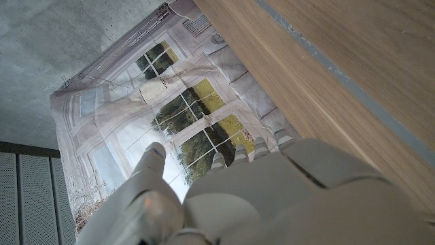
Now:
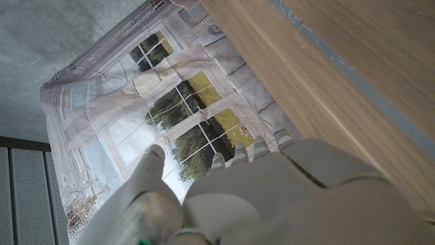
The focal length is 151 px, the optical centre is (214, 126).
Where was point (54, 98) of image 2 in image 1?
[64, 105]
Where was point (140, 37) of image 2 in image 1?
[146, 46]
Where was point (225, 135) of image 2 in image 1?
[230, 140]
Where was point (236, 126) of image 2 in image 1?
[239, 132]
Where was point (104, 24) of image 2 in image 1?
[111, 34]
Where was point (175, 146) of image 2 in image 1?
[180, 151]
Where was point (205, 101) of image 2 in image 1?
[209, 108]
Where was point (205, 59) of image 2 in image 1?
[209, 67]
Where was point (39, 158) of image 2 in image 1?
[45, 164]
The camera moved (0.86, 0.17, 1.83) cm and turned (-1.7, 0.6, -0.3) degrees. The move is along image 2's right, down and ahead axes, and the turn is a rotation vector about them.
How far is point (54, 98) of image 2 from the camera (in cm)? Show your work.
Match in image 1: (64, 105)
Lens distortion: small
With the camera's turn undone = (64, 105) rotated by (1.7, -0.6, 0.3) degrees = (60, 99)
Parallax in x = 60 - 54 = 6 px, too small to triangulate
Depth ≈ 69.3 cm
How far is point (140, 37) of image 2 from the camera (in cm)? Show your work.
Match in image 1: (146, 46)
Lens distortion: small, but non-square pixels can throw off triangulation
Depth ≈ 76.5 cm
